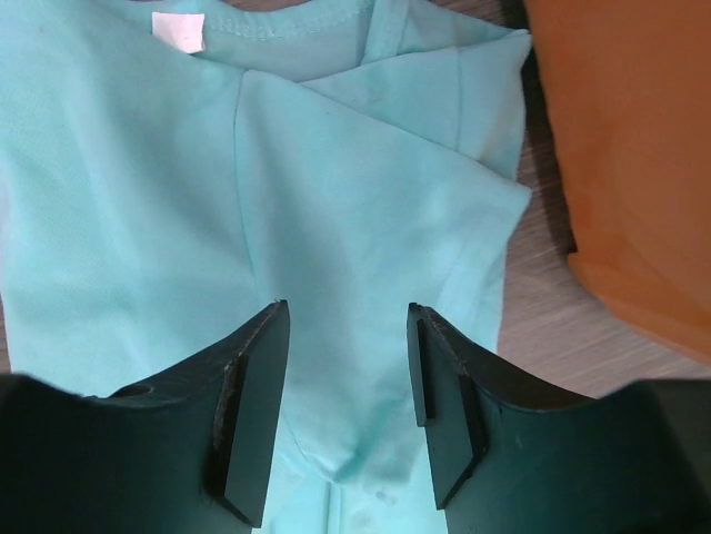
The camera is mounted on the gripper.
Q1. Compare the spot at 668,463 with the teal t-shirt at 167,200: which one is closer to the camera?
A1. the spot at 668,463

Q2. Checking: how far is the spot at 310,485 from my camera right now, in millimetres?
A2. 218 mm

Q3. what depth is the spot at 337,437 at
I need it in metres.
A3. 0.217 m

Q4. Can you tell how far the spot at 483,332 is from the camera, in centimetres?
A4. 22.4 cm

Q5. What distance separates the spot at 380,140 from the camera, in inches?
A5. 8.1 in

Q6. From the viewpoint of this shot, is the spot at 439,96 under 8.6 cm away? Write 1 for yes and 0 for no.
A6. 0

